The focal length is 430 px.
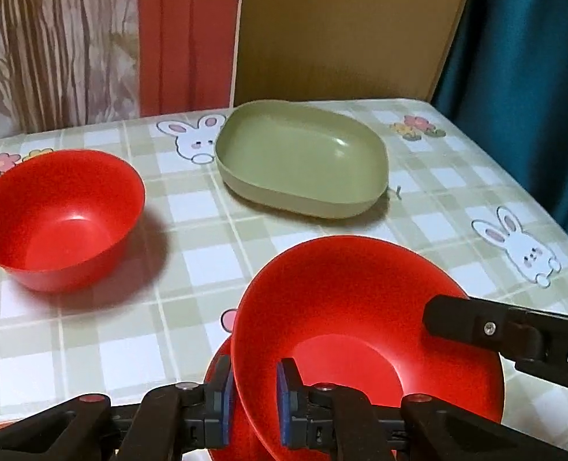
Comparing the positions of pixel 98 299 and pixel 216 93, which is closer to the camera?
pixel 98 299

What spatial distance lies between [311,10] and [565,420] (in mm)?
490

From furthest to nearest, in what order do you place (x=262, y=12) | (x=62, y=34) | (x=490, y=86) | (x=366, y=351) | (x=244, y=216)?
(x=490, y=86) > (x=262, y=12) > (x=62, y=34) > (x=244, y=216) > (x=366, y=351)

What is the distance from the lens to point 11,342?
22.0 centimetres

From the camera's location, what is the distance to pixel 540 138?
0.498 metres

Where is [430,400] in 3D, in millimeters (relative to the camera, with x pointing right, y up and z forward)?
(35, -39, 91)

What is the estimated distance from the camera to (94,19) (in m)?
0.361

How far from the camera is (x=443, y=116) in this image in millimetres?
560

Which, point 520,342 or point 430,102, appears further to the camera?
point 430,102

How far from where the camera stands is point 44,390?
205 millimetres

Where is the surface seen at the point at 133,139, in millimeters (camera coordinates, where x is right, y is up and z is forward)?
(-143, 89, 391)

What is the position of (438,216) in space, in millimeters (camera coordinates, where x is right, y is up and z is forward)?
(142, 14, 378)

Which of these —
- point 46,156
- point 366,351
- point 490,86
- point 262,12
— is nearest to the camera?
point 366,351

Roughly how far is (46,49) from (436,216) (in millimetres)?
417

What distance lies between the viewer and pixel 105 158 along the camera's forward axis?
28.2 cm

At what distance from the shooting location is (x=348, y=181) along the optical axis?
38.3 centimetres

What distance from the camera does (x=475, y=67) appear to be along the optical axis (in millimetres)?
531

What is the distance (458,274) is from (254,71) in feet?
1.107

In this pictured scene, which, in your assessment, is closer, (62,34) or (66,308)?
(66,308)

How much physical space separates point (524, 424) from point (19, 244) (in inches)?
14.66

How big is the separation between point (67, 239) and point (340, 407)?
0.253 meters

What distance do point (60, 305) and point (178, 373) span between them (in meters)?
0.091

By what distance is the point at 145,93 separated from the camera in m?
0.448
